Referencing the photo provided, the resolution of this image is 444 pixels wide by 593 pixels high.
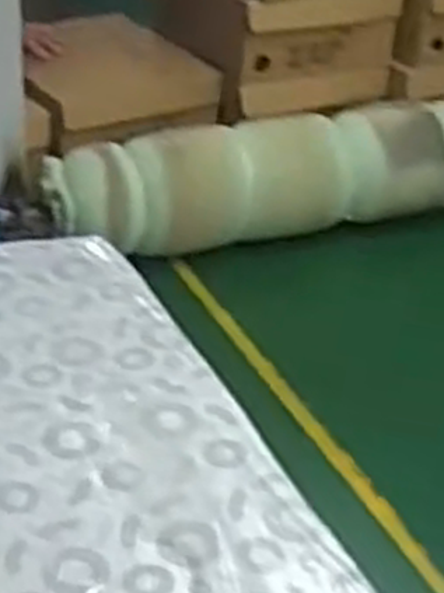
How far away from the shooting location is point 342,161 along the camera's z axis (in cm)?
139.1

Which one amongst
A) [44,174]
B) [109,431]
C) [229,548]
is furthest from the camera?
[44,174]

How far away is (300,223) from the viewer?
141.0 centimetres

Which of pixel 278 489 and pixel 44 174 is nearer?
pixel 278 489

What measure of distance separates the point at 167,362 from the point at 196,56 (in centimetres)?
71.9

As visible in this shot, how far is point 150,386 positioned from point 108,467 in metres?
0.115

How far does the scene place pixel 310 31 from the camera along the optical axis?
144.9 cm

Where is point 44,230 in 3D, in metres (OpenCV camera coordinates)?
(-0.212, -0.079, 1.279)

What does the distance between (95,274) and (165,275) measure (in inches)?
9.37

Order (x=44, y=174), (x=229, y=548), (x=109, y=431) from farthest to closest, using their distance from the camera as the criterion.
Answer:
(x=44, y=174) → (x=109, y=431) → (x=229, y=548)

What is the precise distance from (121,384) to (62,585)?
0.782 feet

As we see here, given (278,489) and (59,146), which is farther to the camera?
(59,146)

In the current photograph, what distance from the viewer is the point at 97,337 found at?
1.008 m

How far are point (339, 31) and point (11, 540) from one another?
3.035ft

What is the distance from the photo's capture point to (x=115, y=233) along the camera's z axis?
128.5 centimetres

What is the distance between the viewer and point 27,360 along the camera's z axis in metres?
0.966

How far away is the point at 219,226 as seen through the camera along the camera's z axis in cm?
133.6

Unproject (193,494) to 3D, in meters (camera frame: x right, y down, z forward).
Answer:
(-0.022, 0.153, 0.837)

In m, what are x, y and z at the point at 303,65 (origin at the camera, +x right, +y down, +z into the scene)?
(0.107, -0.309, 1.472)

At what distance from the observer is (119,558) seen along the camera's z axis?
77.6 centimetres

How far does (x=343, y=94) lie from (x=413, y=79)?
0.104 m

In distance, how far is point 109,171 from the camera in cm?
126.7
